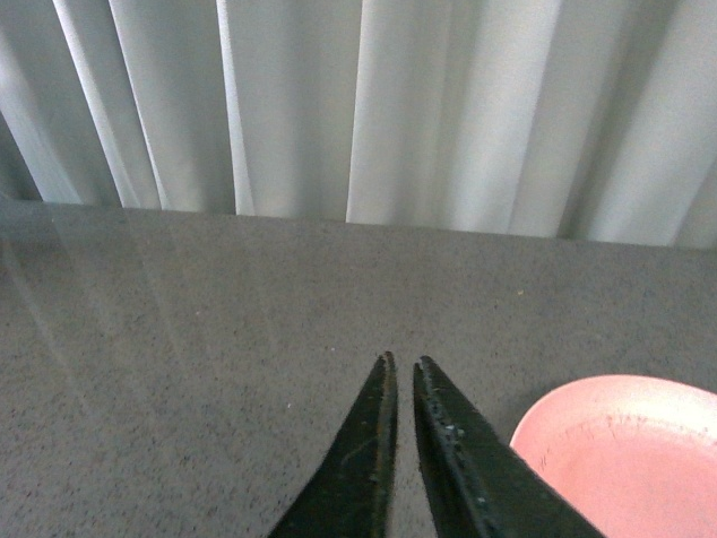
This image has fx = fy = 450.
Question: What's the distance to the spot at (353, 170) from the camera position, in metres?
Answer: The camera is 0.535 metres from the spot at (353, 170).

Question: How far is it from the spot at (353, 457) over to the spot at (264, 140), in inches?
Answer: That's roughly 20.1 inches.

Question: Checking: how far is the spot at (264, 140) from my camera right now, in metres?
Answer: The depth is 0.531 metres.

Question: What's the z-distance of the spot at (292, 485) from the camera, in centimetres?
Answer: Roughly 29.5 centimetres from the viewpoint.

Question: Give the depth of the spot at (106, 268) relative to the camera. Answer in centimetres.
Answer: It's roughly 51.6 centimetres from the lens.

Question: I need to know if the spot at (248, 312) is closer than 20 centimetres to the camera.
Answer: No

